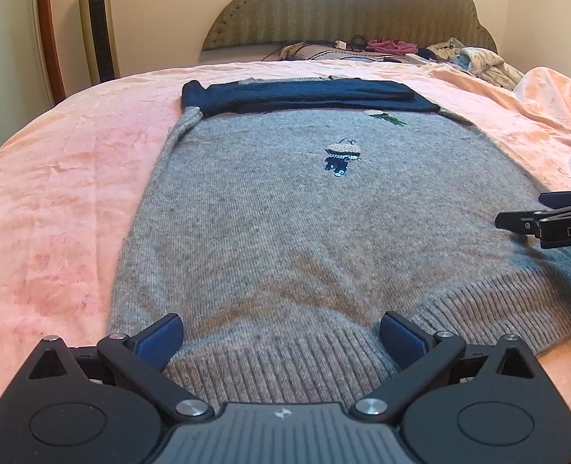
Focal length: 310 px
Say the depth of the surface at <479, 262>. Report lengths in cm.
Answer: 16.9
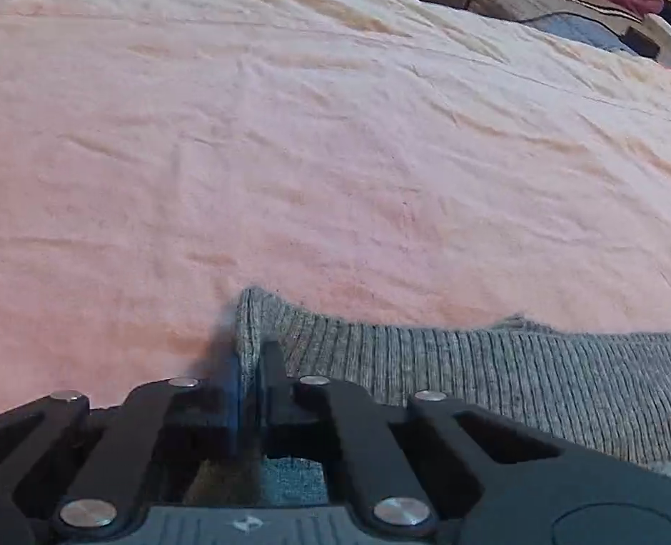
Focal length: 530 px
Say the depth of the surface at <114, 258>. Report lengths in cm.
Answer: 17.8
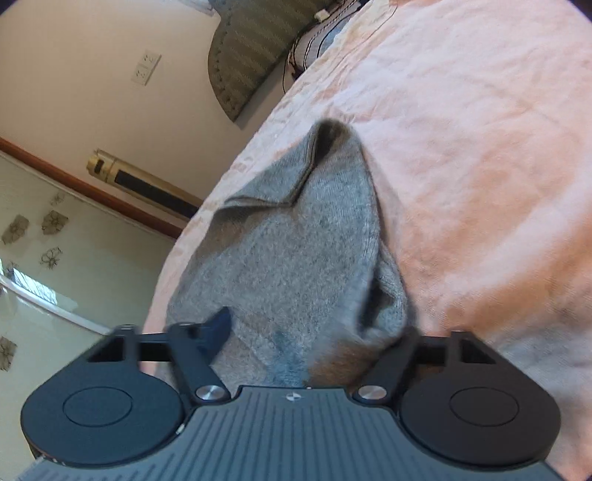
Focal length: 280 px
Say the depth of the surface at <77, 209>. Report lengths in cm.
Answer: 112.7
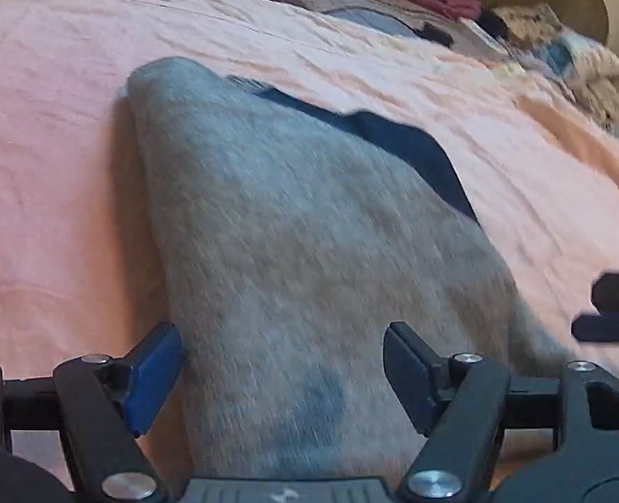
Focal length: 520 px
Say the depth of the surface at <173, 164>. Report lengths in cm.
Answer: 21.5
